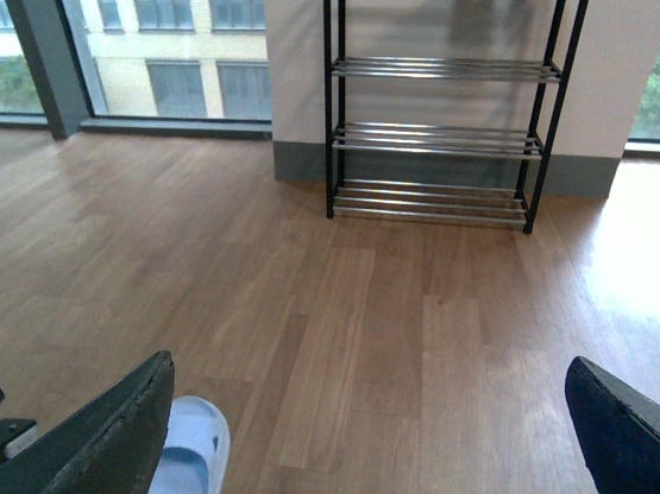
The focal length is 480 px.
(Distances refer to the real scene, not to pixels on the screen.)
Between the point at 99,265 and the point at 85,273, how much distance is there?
0.125 feet

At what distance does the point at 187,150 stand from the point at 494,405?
1.424 meters

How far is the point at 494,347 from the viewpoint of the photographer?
0.814 meters

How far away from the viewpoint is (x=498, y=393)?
72.7 cm

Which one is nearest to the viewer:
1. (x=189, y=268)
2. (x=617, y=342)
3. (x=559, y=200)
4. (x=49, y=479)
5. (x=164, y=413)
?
(x=49, y=479)

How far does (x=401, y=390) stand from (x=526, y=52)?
900mm

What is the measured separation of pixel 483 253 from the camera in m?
1.092

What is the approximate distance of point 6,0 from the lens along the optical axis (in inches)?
63.46

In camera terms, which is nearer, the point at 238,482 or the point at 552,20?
the point at 238,482

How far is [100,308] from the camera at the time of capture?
0.925 m

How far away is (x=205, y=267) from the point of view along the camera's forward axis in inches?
41.19

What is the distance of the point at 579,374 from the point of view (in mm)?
93

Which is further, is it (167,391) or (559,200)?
(559,200)

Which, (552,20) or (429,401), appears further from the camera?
(552,20)

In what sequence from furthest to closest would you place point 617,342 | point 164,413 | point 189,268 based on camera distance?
point 189,268
point 617,342
point 164,413

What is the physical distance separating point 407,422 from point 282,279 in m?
0.428

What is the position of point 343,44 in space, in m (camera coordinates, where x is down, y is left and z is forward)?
(-0.520, -0.034, 1.227)

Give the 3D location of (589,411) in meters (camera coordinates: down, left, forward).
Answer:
(0.031, -0.049, 0.088)

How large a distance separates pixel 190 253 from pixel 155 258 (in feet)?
0.262

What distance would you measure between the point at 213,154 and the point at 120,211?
0.491 metres

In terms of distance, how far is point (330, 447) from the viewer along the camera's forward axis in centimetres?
65.2

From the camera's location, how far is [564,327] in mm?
858

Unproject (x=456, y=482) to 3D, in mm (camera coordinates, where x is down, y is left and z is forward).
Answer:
(308, -164, 603)
